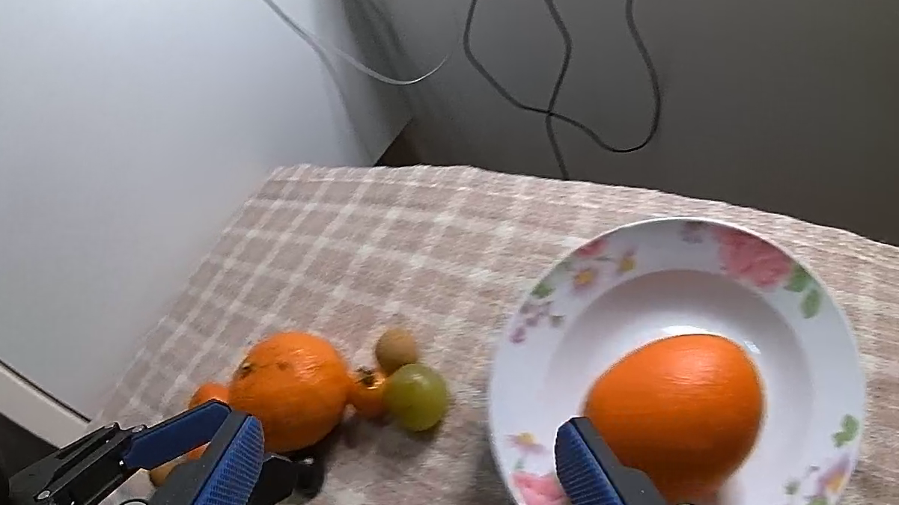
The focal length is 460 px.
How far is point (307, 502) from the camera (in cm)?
23.9
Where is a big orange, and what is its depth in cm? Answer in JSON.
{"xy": [679, 409], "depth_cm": 13.3}
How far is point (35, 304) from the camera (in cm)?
33.3
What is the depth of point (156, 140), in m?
0.40
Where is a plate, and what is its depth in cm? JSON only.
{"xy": [637, 284], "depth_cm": 21.9}
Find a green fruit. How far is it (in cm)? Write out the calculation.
Location: (417, 393)
Endpoints: (395, 371), (438, 422)
Size in the image = √((438 - 395)² + (422 - 371)²) = 67 px
Actual size ≈ 3.4 cm
Depth = focal length × actual size / size in the image = 460 × 3.4 / 67 = 23.3 cm
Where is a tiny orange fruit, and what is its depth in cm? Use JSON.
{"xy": [367, 386], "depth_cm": 24.4}
